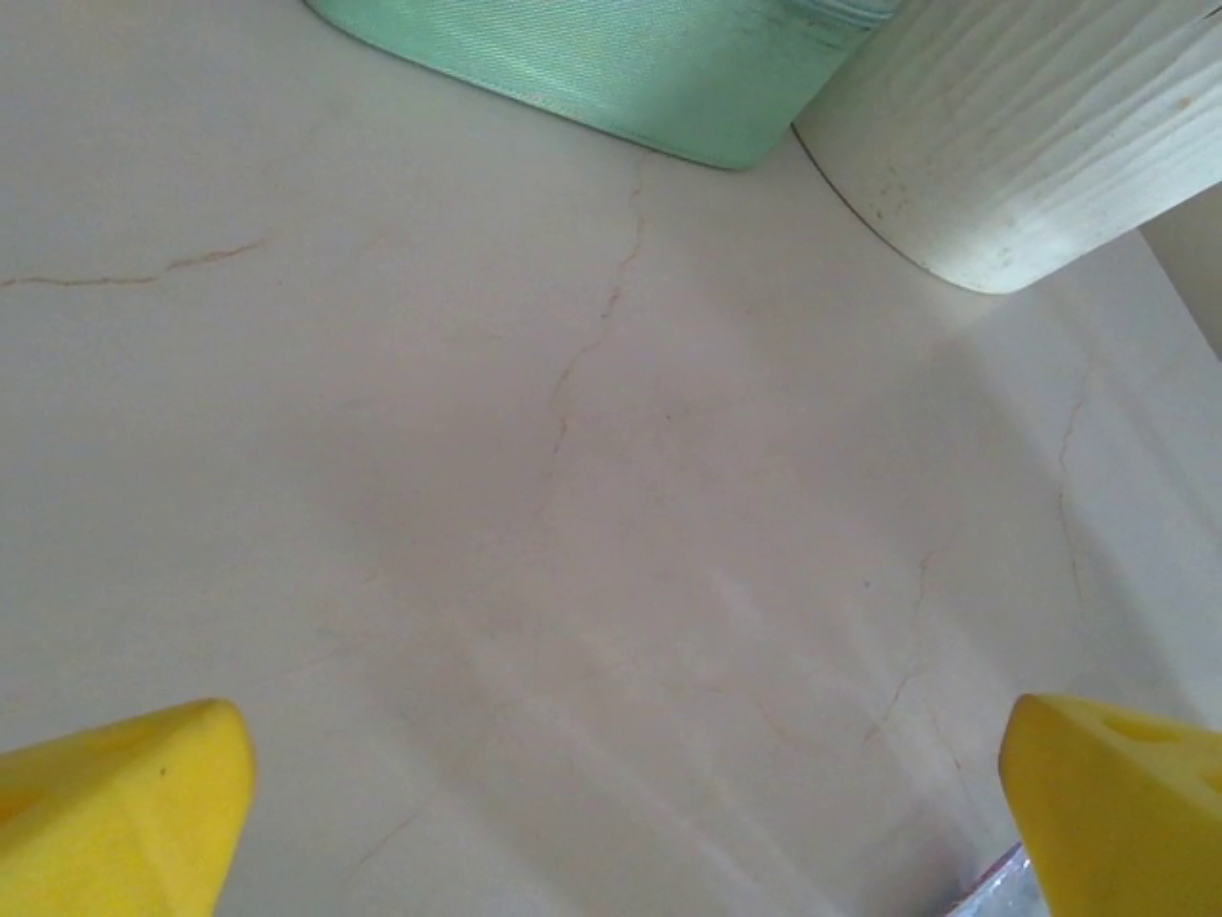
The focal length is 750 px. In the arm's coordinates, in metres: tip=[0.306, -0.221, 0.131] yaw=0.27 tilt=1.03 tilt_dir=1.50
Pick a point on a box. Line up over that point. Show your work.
Box: pixel (611, 67)
Where the gripper would land: (399, 796)
Offset right in the image ≈ 0.037 m
Offset up in the image ≈ 0.252 m
Image right, in the arm's axes = (cos(yaw), sin(yaw)) = (cos(0.27), sin(0.27)) = (0.964, 0.267)
Image up, in the arm's axes = (-sin(yaw), cos(yaw)) = (-0.267, 0.964)
Move = offset right · image right + offset up · image up = 0.037 · (0.964, 0.267) + 0.252 · (-0.267, 0.964) = (-0.032, 0.253) m
Goal = tip + move = (0.306, -0.221) + (-0.032, 0.253) = (0.274, 0.032) m
Length of the move = √((-0.032)² + 0.253²) = 0.255 m
Lined up before the move (within 0.02 m)? 0.255 ≥ 0.02, so no
